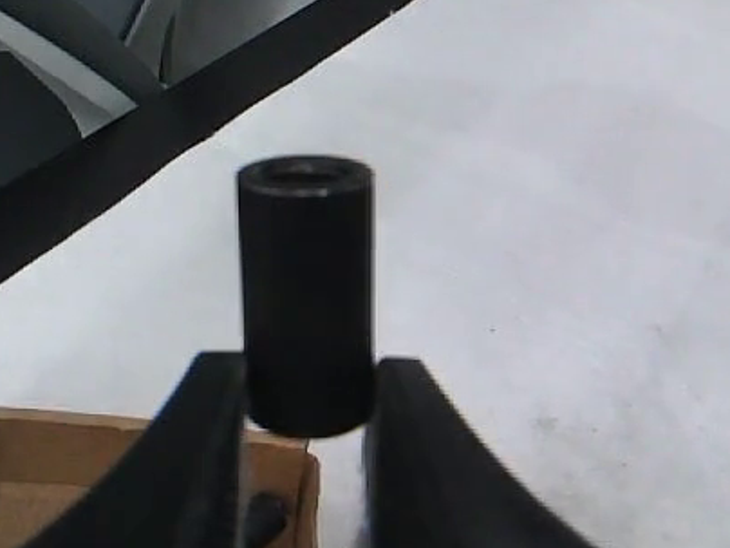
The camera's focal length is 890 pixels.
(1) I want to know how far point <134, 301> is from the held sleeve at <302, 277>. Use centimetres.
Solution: 35.8 centimeters
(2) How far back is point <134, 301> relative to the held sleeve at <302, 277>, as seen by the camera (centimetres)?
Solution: Estimated 34.0 centimeters.
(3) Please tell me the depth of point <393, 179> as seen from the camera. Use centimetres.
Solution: Looks like 54.6 centimeters.
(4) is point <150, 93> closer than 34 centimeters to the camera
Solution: No.
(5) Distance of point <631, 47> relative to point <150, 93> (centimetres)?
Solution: It comes to 36.8 centimeters.
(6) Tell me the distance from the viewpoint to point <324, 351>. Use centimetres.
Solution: Roughly 11.5 centimeters from the viewpoint.
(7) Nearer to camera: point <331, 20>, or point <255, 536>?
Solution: That's point <255, 536>.
